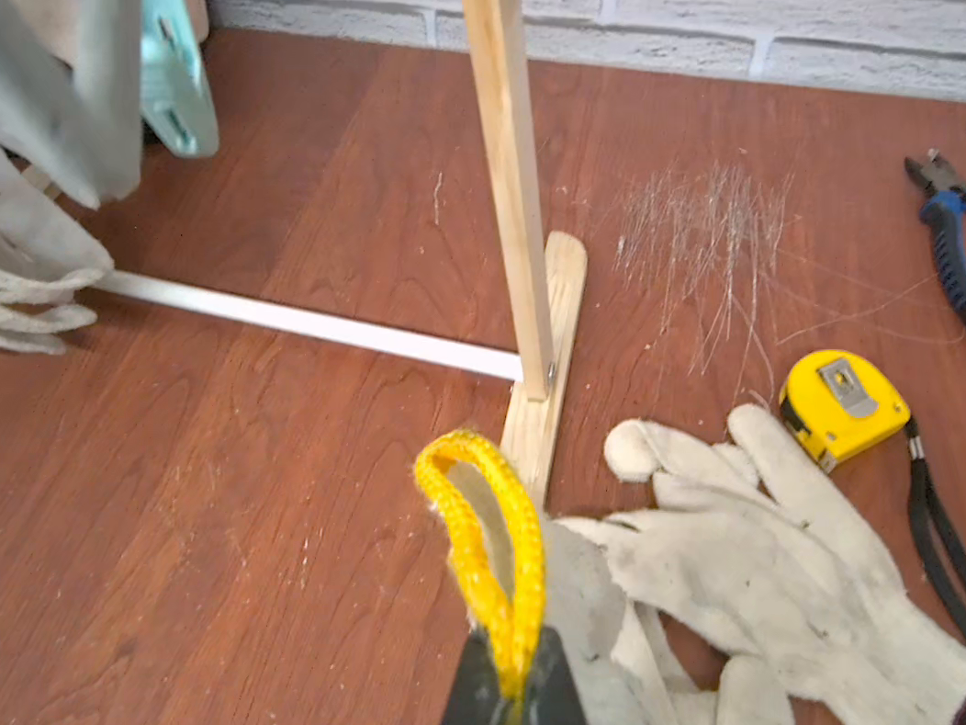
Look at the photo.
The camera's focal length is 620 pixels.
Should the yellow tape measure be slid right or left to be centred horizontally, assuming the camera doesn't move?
left
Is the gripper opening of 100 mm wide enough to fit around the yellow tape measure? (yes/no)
yes
